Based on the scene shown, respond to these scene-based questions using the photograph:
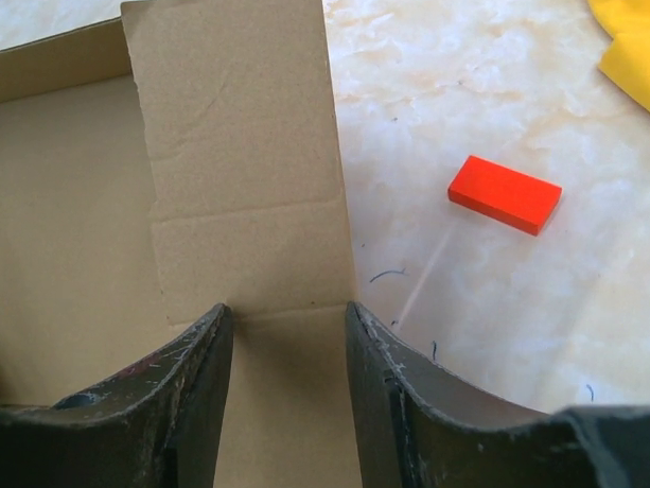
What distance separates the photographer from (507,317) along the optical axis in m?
0.225

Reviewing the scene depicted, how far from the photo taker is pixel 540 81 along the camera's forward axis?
27.9 centimetres

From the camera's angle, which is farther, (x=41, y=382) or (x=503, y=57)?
(x=503, y=57)

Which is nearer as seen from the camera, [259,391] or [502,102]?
[259,391]

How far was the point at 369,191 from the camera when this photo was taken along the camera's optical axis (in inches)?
11.08

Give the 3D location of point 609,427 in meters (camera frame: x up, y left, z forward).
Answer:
(-0.013, -0.020, 0.033)

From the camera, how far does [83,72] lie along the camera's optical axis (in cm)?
20.3

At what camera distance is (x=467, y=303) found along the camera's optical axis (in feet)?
0.766

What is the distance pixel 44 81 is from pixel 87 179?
0.159 feet

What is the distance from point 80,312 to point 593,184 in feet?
0.913

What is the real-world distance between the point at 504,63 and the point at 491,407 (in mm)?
275

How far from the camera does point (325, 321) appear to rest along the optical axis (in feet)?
0.482

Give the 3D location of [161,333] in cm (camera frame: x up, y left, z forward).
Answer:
(-4.6, 8.4, 23.1)

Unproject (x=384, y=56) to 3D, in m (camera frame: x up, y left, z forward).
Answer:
(0.132, -0.042, 0.327)

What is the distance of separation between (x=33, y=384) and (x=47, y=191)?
0.392ft

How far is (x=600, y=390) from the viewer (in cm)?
20.0

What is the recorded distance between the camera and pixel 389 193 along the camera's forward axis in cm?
27.6

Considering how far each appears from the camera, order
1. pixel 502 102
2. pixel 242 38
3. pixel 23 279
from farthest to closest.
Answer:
1. pixel 502 102
2. pixel 23 279
3. pixel 242 38

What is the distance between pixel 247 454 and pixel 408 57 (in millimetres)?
273

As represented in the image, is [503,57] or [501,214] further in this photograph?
[503,57]

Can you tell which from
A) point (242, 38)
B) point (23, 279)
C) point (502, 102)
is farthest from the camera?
point (502, 102)

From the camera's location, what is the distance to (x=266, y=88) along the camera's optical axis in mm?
139

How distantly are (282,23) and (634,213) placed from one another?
194 mm
